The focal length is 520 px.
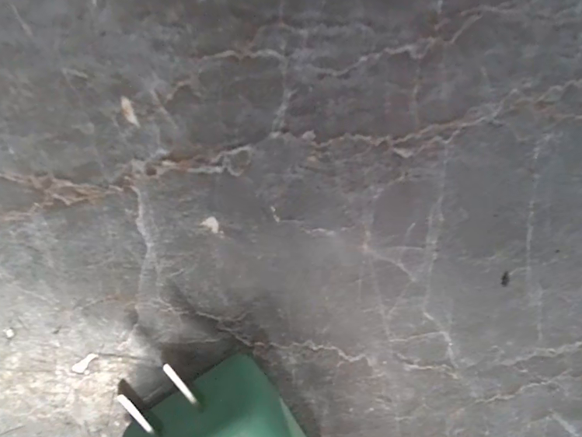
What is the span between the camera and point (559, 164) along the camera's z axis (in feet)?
0.456

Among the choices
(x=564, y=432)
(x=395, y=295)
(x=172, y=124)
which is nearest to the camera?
(x=172, y=124)

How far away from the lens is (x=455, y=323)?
145 millimetres

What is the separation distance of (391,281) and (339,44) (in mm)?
54

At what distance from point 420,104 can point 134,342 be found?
85 mm

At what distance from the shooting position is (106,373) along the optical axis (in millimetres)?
126

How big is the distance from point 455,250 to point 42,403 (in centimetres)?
11.2

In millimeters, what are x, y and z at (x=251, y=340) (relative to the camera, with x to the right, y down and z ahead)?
(-11, 30, 133)

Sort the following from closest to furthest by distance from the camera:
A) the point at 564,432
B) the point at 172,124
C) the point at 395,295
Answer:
the point at 172,124 → the point at 395,295 → the point at 564,432

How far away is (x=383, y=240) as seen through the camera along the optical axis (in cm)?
13.4

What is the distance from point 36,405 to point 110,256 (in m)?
0.044

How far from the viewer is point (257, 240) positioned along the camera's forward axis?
0.127 metres

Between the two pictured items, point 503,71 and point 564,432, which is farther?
point 564,432

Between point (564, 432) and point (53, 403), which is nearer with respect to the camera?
point (53, 403)

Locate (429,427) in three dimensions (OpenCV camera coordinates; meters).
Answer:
(0.039, 0.056, 0.152)

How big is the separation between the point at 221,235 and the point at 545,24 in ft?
0.264

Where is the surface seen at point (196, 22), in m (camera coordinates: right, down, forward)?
(-0.021, -0.037, 0.113)

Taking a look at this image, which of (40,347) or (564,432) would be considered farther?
(564,432)

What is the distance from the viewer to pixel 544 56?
5.18 inches

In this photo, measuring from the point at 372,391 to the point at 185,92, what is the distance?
8.8 cm

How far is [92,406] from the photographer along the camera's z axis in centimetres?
12.8

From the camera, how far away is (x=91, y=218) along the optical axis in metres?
0.116

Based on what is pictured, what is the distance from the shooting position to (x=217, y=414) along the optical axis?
11.3 centimetres
